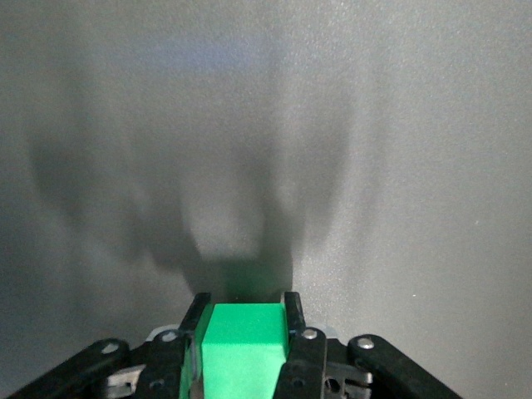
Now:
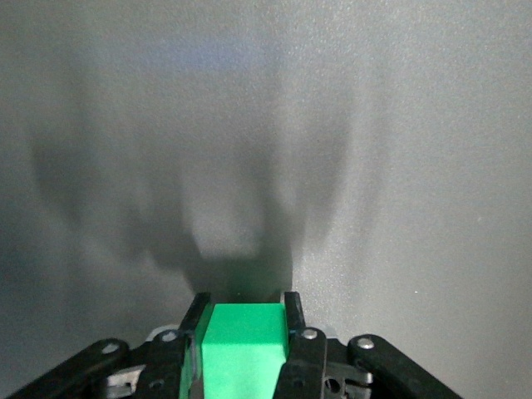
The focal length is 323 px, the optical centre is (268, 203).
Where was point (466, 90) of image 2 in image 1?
[463, 94]
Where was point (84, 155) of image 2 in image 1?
[81, 162]
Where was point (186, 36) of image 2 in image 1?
[182, 43]
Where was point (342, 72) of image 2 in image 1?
[337, 77]
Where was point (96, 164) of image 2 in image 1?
[93, 170]
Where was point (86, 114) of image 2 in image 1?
[82, 121]
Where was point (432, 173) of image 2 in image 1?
[429, 177]
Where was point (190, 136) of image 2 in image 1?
[187, 142]
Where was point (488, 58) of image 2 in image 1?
[484, 62]
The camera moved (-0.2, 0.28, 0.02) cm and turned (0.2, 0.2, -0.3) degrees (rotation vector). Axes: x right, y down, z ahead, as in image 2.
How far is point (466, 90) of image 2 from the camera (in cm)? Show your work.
In image 1: (463, 94)
Lens distortion: small
Without the rotation = (463, 94) rotated by (-0.2, -0.2, 0.3) degrees = (462, 96)
Parallax in y = 96 − 90 = 6 px, too small to triangulate
Estimated depth ≈ 14.2 cm
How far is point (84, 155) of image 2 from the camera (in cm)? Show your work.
In image 1: (81, 162)
Lens distortion: small
Without the rotation = (81, 162) rotated by (-0.2, -0.2, 0.3) degrees = (80, 162)
Parallax in y = 162 − 155 = 7 px, too small to triangulate
Estimated depth ≈ 14.4 cm
